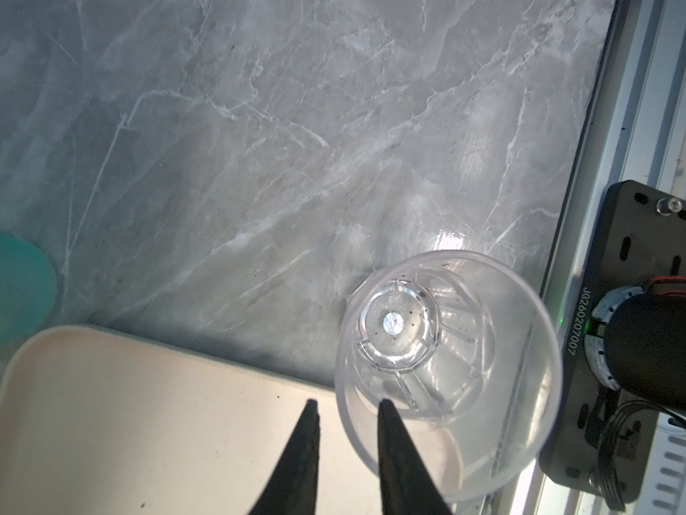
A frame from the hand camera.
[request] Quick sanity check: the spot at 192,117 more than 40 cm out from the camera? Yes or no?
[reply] No
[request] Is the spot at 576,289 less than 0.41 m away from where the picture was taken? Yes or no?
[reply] Yes
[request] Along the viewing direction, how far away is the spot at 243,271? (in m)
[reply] 0.19 m
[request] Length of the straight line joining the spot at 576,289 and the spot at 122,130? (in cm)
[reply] 32 cm
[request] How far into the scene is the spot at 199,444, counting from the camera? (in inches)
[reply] 7 in
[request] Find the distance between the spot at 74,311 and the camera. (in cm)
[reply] 18 cm
